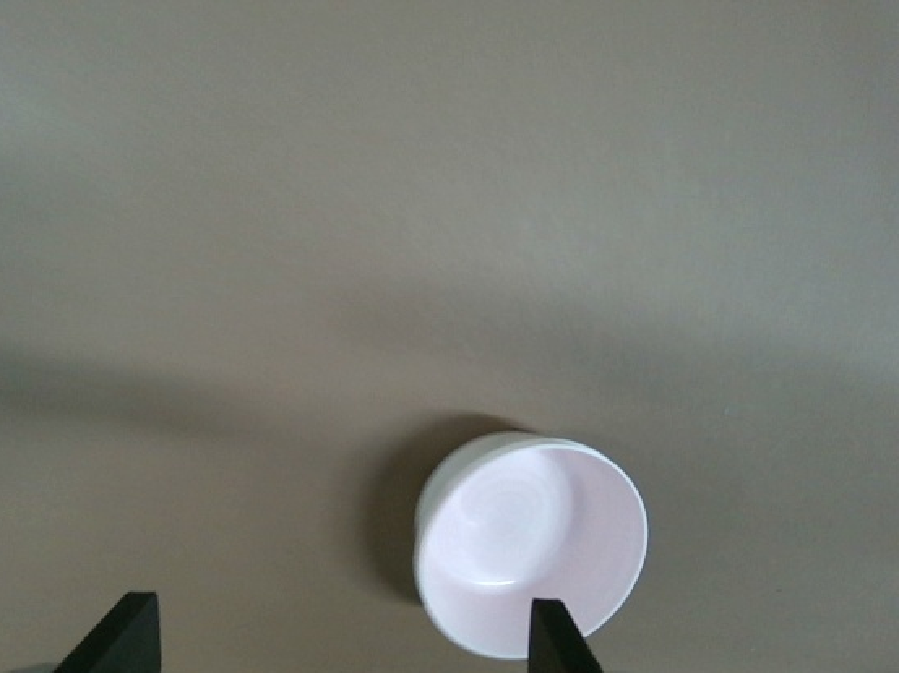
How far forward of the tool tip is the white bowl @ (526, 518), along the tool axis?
6.9 inches ahead.
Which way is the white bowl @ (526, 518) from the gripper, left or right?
Hmm, right.
